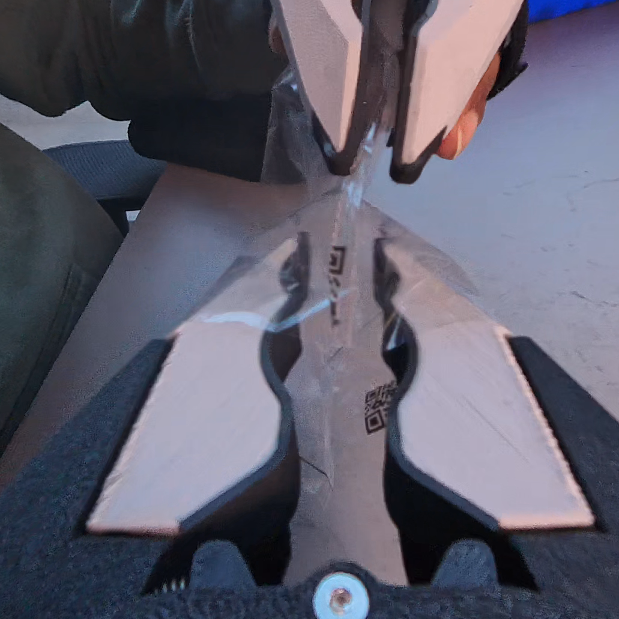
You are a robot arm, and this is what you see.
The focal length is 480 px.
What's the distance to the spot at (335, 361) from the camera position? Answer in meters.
0.234 m
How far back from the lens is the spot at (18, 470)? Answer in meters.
0.221 m
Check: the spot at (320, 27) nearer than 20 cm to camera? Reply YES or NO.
YES
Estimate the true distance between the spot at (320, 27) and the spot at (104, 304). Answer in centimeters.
21.5 cm
